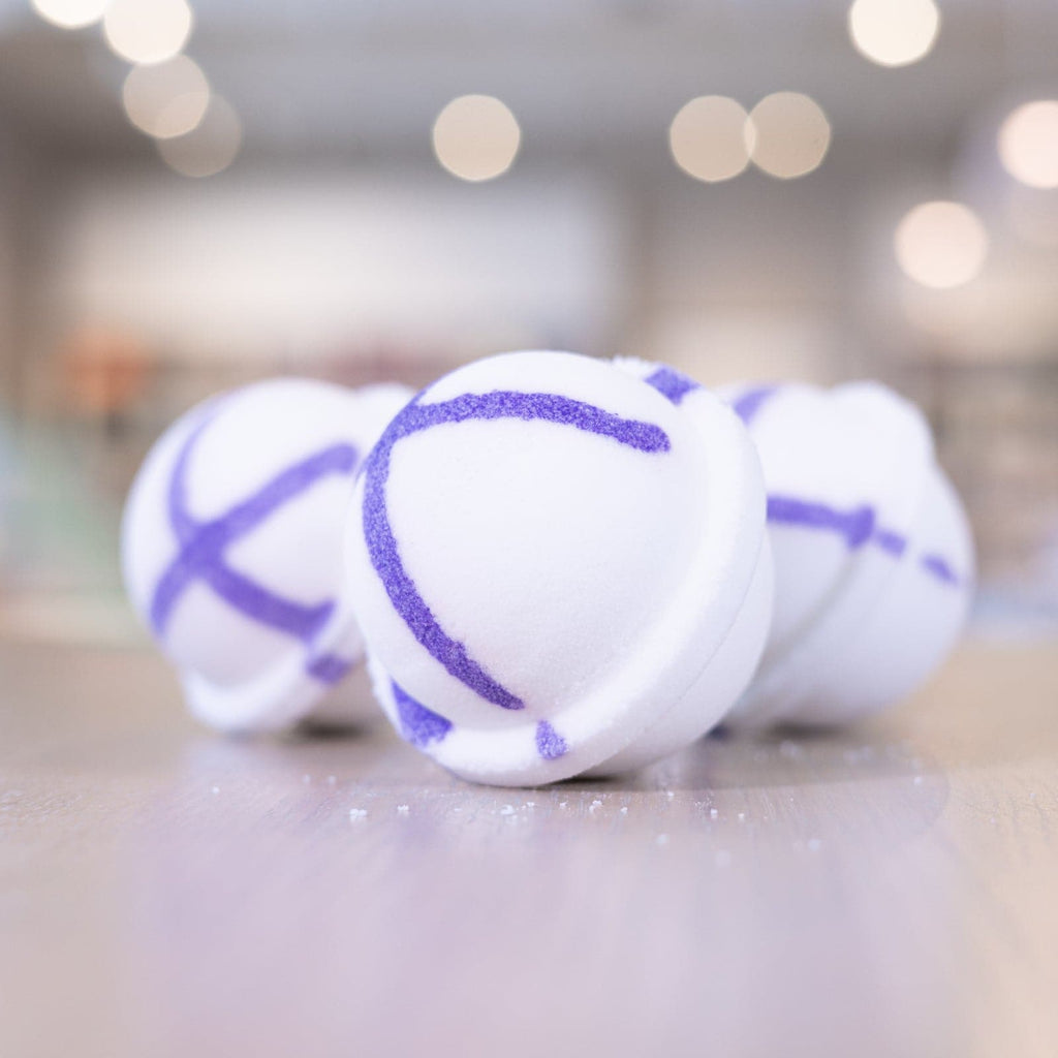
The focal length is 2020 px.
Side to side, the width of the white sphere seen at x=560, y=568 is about 65 mm.
